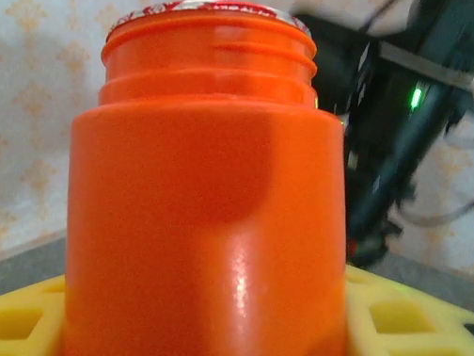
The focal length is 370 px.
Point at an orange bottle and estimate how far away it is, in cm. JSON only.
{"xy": [206, 234], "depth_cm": 5.2}
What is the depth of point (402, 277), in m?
0.55
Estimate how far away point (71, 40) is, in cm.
59.4
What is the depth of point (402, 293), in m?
0.07
